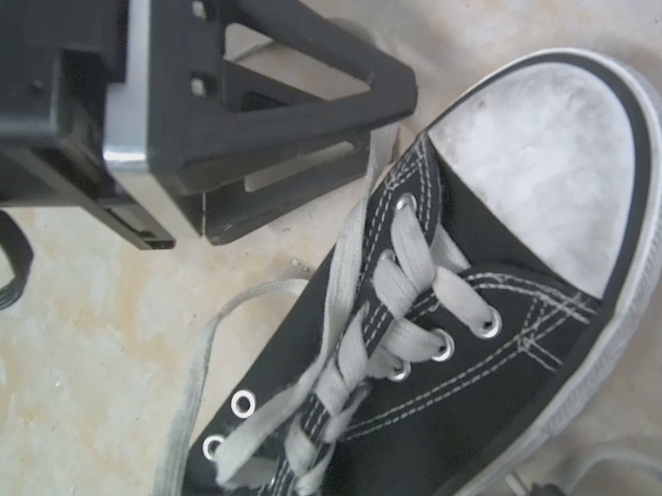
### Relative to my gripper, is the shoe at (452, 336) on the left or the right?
Right.

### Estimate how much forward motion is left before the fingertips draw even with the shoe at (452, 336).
4.1 centimeters.

